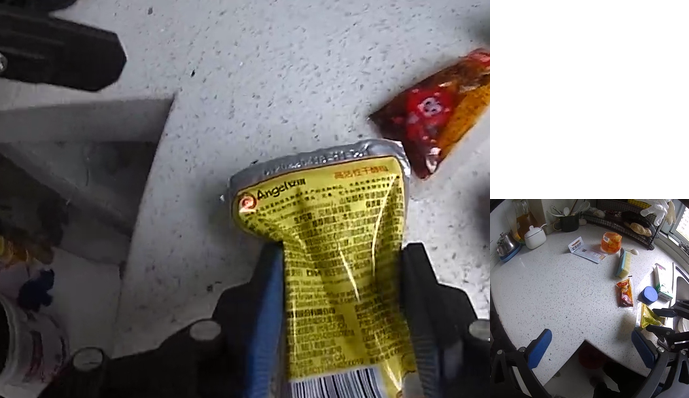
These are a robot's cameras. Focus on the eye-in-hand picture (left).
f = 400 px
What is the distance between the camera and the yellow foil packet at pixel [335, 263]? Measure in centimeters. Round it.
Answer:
11 centimeters.
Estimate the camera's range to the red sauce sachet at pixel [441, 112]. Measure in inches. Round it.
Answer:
5 inches.
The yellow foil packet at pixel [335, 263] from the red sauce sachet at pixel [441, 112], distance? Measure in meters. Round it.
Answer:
0.08 meters.
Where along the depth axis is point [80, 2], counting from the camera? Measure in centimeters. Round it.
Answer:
29 centimeters.
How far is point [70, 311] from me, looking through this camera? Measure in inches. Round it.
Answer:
45 inches.
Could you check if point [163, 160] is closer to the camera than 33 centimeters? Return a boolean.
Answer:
True
